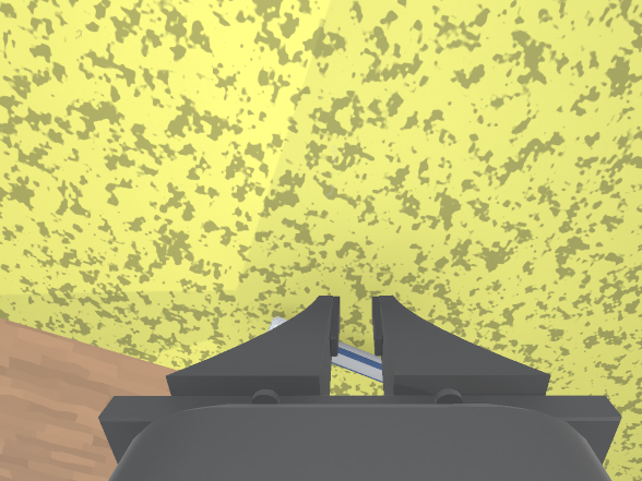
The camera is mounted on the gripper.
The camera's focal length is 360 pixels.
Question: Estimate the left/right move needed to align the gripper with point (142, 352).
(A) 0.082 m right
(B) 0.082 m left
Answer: B

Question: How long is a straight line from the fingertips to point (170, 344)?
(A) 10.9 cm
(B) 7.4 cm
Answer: B

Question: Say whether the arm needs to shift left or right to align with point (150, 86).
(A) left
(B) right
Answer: A

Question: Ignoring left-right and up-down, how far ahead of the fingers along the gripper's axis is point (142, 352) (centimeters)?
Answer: 0.6 cm

